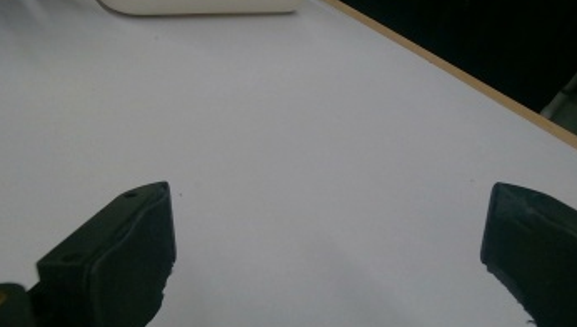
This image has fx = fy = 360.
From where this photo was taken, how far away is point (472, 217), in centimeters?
24.3cm

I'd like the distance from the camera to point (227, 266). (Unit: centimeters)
17.2cm

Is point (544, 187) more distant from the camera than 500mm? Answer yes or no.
no

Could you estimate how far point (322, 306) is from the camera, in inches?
6.6in

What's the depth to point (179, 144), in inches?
9.1in

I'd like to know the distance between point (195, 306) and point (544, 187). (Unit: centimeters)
29.1cm

